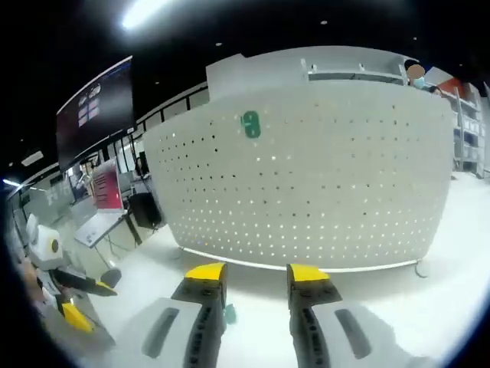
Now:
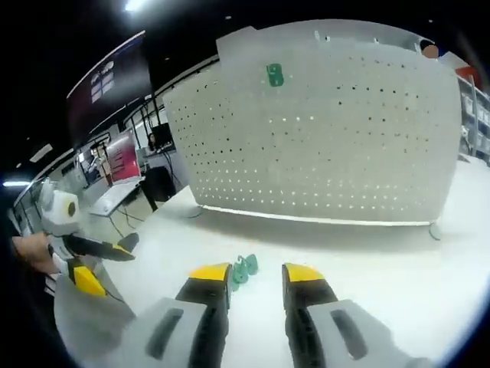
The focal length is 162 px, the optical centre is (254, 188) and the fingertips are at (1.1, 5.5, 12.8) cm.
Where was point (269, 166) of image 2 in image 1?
[251, 209]
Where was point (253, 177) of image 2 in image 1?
[236, 219]
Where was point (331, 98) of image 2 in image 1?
[313, 137]
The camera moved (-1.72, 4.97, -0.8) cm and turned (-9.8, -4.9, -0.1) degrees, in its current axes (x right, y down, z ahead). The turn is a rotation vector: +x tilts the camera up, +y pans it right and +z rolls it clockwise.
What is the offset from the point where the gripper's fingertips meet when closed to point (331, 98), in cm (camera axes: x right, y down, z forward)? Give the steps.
Match in image 1: (313, 137)
Lens distortion: too large to triangulate
Estimated depth: about 21.4 cm
Right of the camera: about 12.5 cm
Down from the camera: about -14.7 cm
From the fingertips = (right, down, depth) - fingertips = (12.5, -14.7, 21.4) - (1.1, 5.5, 12.8) = (11.4, -20.2, 8.6) cm
Between the fingers? no
